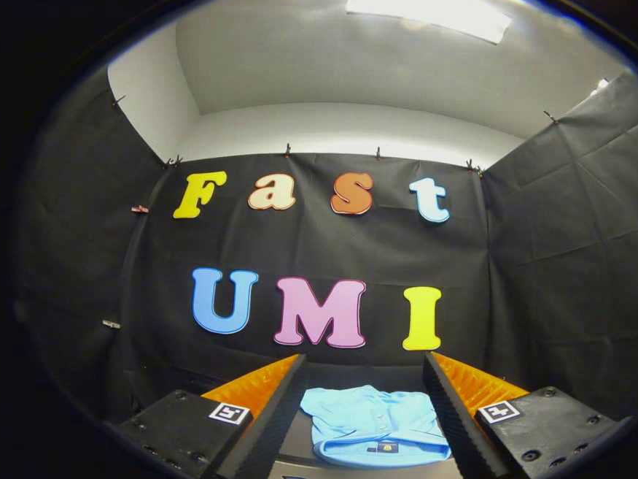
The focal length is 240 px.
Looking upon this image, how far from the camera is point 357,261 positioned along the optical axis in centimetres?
99.1

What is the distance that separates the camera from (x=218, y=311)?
36.15 inches

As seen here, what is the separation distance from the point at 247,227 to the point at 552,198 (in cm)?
135.5

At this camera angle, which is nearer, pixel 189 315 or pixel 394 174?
pixel 189 315

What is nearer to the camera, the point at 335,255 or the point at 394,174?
the point at 335,255

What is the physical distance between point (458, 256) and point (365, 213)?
499 mm

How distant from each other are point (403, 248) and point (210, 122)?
252.3 centimetres

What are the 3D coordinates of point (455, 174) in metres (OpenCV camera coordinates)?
(0.774, -0.460, 1.190)

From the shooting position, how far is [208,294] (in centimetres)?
95.4

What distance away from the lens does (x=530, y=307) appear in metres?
0.611

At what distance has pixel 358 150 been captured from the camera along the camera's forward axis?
136.8 cm

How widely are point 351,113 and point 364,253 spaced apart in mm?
1826

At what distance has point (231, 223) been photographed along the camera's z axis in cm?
111.7

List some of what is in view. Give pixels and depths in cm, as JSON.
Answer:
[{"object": "black cloth wall", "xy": [333, 253], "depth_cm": 101.3}, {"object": "light blue shirt", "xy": [374, 426], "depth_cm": 27.5}]

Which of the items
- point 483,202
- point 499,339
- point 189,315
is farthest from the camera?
point 483,202

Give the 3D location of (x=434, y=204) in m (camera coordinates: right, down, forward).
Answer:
(0.572, -0.214, 1.089)

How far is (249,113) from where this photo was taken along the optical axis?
215.3 centimetres

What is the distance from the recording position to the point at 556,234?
1.844 ft
